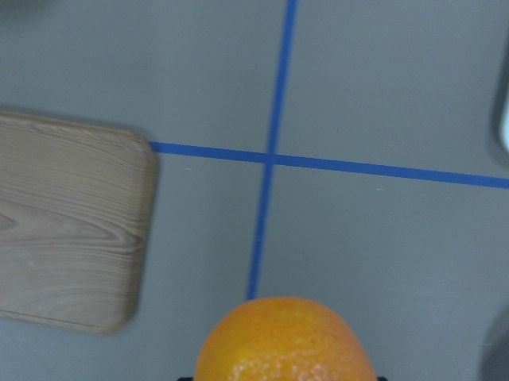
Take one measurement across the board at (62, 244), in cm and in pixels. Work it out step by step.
Physical size ≈ 20.6 cm
Endpoints: (51, 325), (81, 124)
Size in the image = √((81 - 51)² + (325 - 124)²) = 203 px
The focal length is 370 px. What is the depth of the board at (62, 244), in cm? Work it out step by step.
Depth = focal length × physical size / size in the image = 370 × 20.6 / 203 = 37.5 cm
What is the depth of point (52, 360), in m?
0.394
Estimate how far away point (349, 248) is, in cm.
37.4
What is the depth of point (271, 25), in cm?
34.0
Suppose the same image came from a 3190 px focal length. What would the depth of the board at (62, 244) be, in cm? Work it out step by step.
Depth = focal length × physical size / size in the image = 3190 × 20.6 / 203 = 323.7 cm
